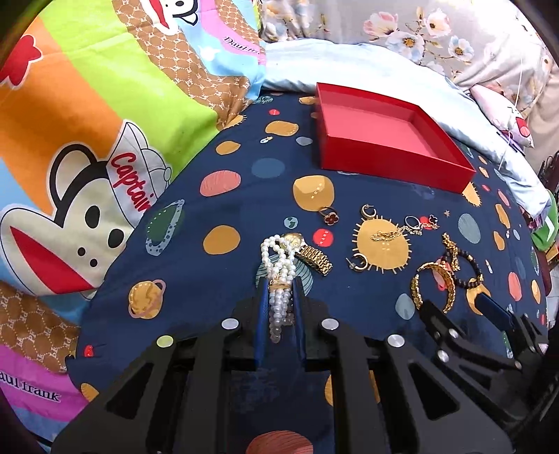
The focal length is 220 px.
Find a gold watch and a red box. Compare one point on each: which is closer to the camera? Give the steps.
Gold watch: at (305, 253), depth ≈ 18.2 cm
Red box: at (369, 133), depth ≈ 32.5 cm
Compare the depths: 18.2 < 32.5
Answer: gold watch
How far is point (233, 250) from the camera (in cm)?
18.9
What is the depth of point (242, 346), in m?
0.066
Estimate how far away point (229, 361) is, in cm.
6.0
